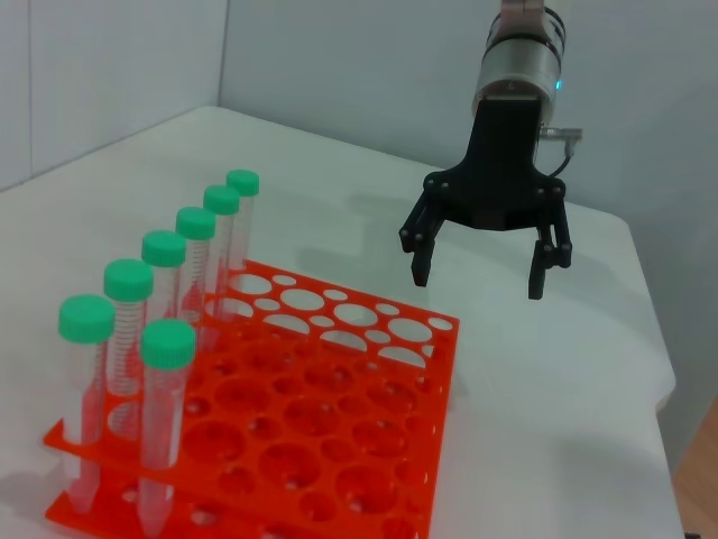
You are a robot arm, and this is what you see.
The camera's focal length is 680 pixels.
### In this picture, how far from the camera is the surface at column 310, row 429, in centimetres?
34.4cm.

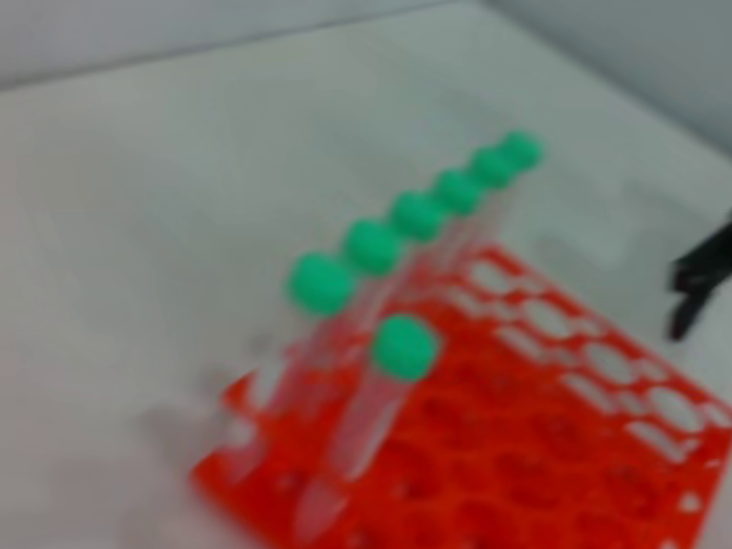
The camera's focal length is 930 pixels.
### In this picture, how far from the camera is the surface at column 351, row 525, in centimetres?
36.0cm.

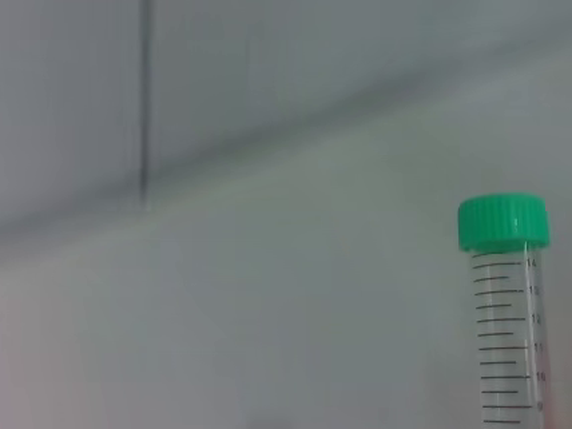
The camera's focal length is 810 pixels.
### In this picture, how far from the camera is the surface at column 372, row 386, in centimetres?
40.5cm.

